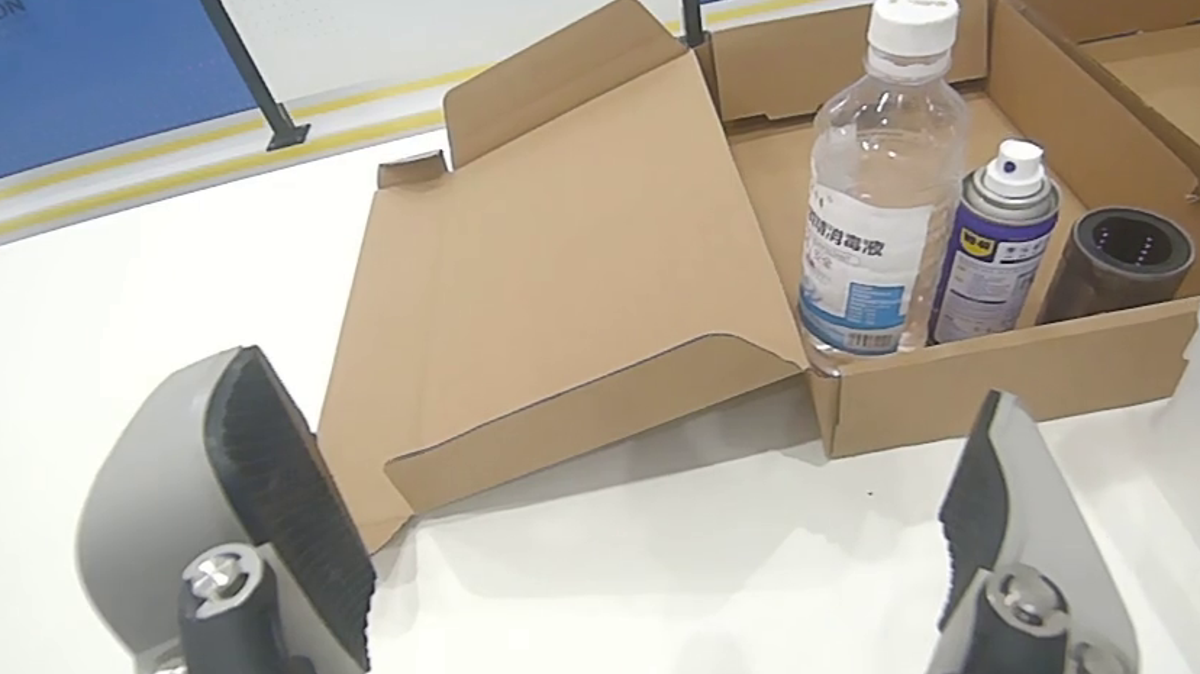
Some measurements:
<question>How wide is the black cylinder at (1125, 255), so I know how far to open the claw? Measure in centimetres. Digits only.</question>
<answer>5.6</answer>
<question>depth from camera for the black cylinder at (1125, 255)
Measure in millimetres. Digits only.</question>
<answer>317</answer>
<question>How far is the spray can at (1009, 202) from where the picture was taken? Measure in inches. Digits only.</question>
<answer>11.6</answer>
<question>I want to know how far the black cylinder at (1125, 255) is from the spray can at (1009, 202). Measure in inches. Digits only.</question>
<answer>2.9</answer>
